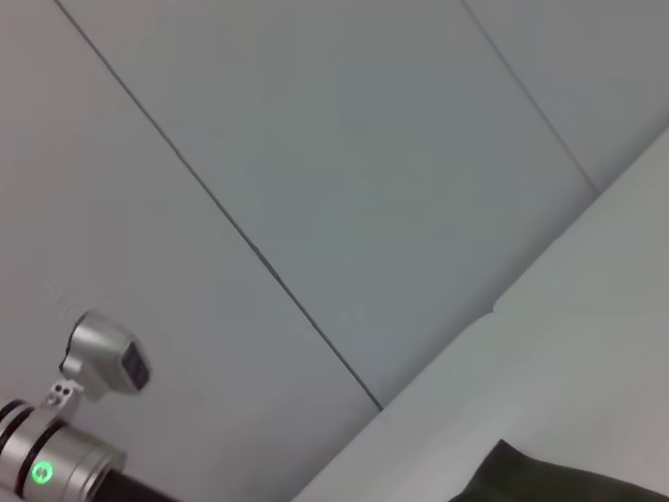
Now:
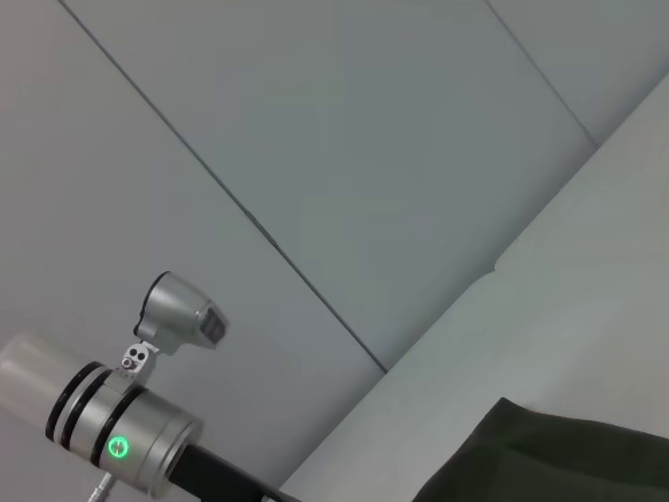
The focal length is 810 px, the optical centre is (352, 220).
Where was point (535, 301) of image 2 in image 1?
[533, 345]
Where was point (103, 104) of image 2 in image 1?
[117, 132]
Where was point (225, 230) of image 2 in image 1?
[230, 260]
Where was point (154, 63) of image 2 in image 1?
[169, 94]
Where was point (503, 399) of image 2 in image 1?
[501, 441]
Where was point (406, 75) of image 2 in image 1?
[414, 116]
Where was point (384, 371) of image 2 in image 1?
[379, 408]
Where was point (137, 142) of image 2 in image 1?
[148, 171]
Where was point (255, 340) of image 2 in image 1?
[254, 370]
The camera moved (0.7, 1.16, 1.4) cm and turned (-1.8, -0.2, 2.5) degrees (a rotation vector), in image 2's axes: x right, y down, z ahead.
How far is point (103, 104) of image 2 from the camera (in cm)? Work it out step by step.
Match in image 1: (117, 132)
Lens distortion: small
With the camera's turn undone = (117, 132) rotated by (1.8, 0.2, -2.5) degrees = (115, 117)
Disparity in y = 117 - 104 = 13 px
Pixels from centre = 117 - 220 = -103 px
Depth = (focal length · move down - pixels from centre · move ahead) / disparity = (810 · 1.16 - (-103) · 1.4) / 13 = (939.6 - (-144.2)) / 13 = 1083.8 / 13 = 83.4 cm
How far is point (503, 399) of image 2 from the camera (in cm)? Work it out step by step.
Match in image 1: (501, 441)
Lens distortion: small
With the camera's turn undone = (501, 441) rotated by (1.8, 0.2, -2.5) degrees = (512, 407)
Disparity in x = 512 - 503 = 9 px, too small to triangulate
Depth ≈ 62.3 cm
